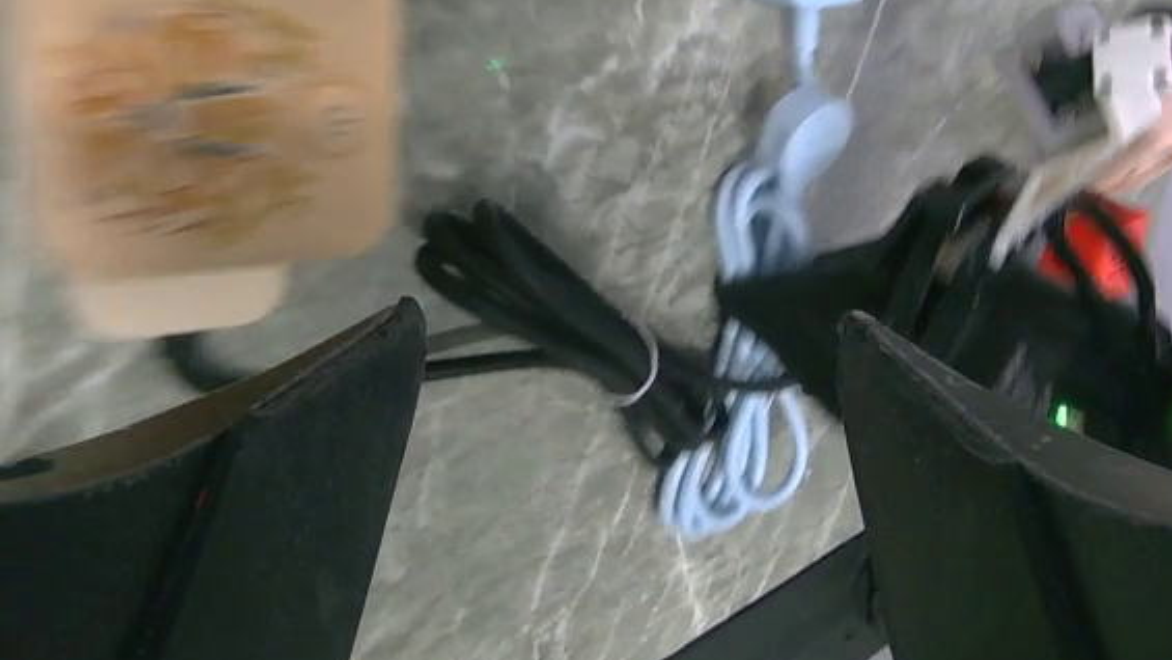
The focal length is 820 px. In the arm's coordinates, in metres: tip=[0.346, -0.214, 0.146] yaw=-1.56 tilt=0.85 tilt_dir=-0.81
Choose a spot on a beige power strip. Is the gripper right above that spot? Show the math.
Beige power strip: pixel (200, 299)
Going straight down, the gripper lands at: (368, 176)
Gap right in the image: about -0.054 m
Gap up in the image: about -0.015 m
Image right, in the arm's axes = (cos(yaw), sin(yaw)) = (cos(-1.56), sin(-1.56)) = (0.011, -1.000)
Image up, in the arm's axes = (-sin(yaw), cos(yaw)) = (1.000, 0.011)
Move = gap right * image right + gap up * image up = -0.054 * (0.011, -1.000) + (-0.015) * (1.000, 0.011) = (-0.016, 0.054) m
Goal = tip + move = (0.346, -0.214) + (-0.016, 0.054) = (0.330, -0.160) m
Length of the move = sqrt((-0.016)^2 + 0.054^2) = 0.056 m
Lined up (within 0.02 m)? 0.056 >= 0.02, so no
